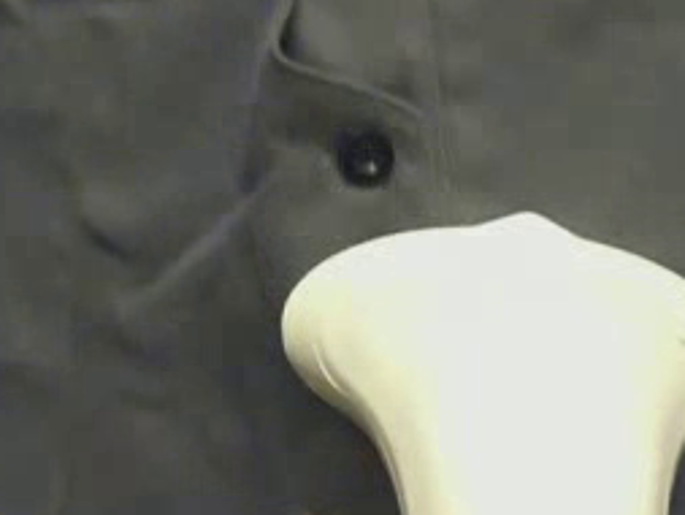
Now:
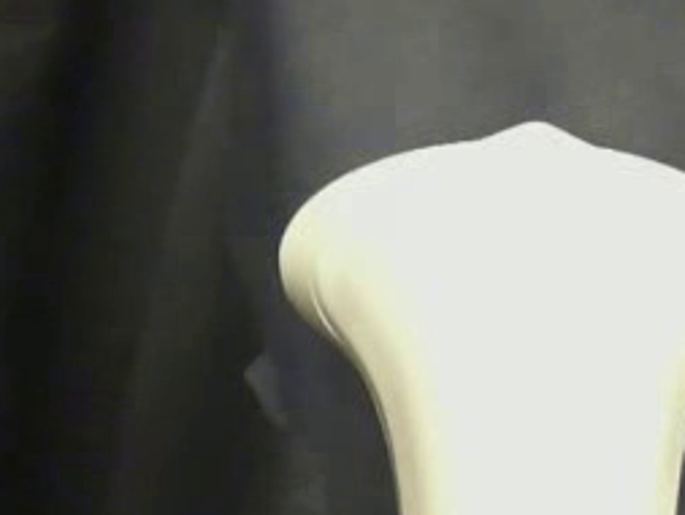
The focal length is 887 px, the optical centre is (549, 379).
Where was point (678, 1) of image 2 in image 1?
[14, 163]
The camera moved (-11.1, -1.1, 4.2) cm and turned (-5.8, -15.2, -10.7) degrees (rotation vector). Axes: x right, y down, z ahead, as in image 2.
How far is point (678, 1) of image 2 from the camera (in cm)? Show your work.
Same point in image 1: (14, 163)
Lens distortion: too large to triangulate
Depth by eye: about 20.3 cm
